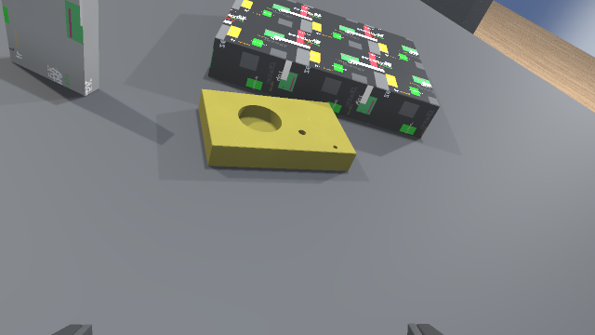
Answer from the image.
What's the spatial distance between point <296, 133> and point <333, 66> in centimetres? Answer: ~11.5 centimetres
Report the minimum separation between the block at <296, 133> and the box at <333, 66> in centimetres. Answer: ~1.9 centimetres
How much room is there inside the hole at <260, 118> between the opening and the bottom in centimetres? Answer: ~1.3 centimetres
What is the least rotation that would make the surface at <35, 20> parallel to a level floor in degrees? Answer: ~90°
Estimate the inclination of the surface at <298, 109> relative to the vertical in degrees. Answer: ~90°
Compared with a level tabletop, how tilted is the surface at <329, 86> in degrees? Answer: ~90°
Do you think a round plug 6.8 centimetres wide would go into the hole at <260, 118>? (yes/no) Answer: no
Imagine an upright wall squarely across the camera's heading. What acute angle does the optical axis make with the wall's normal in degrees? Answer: ~38°
